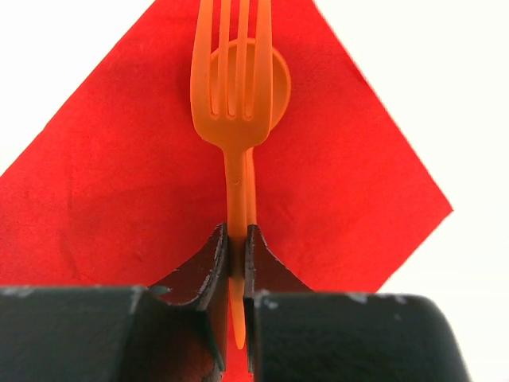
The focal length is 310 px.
| the orange fork at (235, 131) offset from the gripper tips along pointing direction | 0.8 cm |
| Euclidean distance to the red paper napkin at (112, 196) from fingertips | 6.1 cm |
